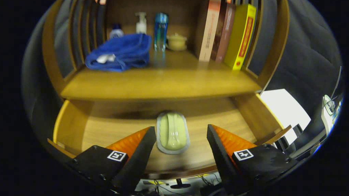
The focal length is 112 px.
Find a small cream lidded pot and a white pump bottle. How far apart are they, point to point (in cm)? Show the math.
Small cream lidded pot: pixel (177, 42), depth ≈ 41.2 cm
White pump bottle: pixel (141, 23), depth ≈ 37.1 cm
Gap across the image ≈ 17.3 cm
Depth gap = 41.2 - 37.1 = 4.1 cm
Distance = sqrt(gap across the image^2 + depth gap^2) = sqrt(17.3^2 + 4.1^2) = 17.8 cm
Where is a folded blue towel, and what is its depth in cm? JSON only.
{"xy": [120, 52], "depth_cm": 25.3}
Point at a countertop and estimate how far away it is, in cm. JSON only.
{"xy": [163, 83], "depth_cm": 24.2}
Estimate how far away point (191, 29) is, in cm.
46.5
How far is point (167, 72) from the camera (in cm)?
28.4
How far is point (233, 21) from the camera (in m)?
0.296
